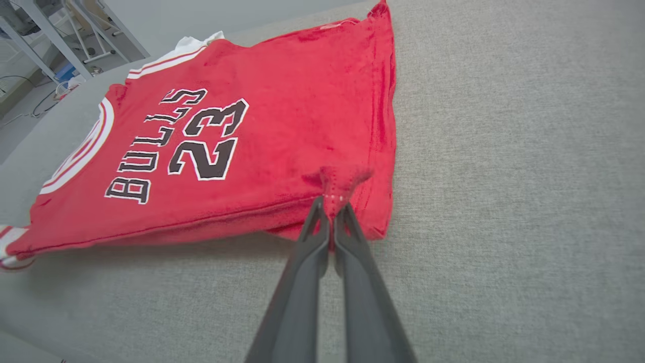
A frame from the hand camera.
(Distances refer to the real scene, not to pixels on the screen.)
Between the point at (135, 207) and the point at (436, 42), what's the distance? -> 333 millimetres
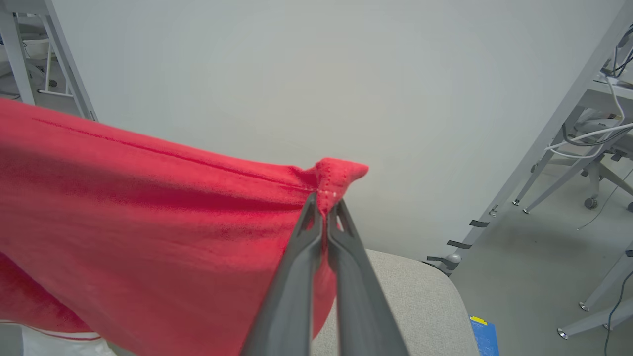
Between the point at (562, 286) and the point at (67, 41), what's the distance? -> 1965 millimetres
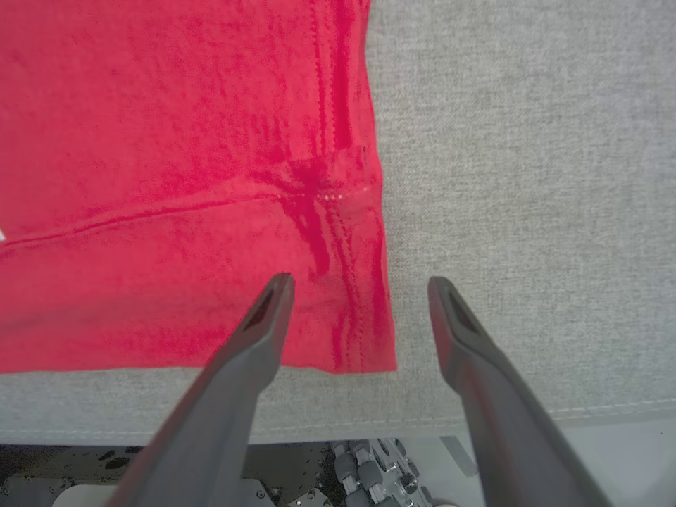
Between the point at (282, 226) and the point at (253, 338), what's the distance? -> 55 millimetres
